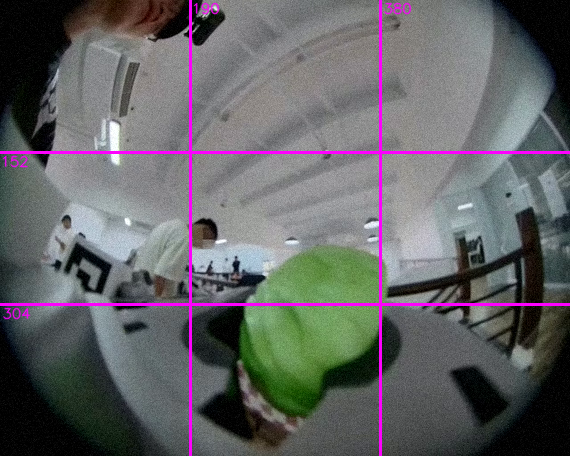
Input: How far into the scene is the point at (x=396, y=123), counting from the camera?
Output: 194 centimetres
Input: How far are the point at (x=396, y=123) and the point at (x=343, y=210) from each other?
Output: 386 centimetres
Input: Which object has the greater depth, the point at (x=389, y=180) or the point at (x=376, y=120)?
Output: the point at (x=389, y=180)
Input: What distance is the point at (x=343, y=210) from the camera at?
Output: 548 centimetres
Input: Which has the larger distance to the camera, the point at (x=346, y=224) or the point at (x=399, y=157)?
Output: the point at (x=346, y=224)
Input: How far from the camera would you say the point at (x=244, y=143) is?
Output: 259 centimetres
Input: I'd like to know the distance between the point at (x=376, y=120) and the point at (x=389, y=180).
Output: 233 centimetres
